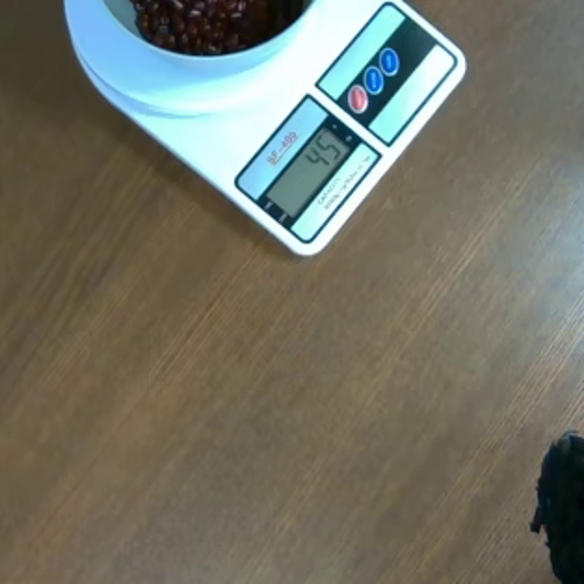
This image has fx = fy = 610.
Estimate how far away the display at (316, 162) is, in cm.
34.9
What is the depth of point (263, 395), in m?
0.34
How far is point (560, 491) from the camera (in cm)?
9.5
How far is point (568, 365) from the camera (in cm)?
33.9
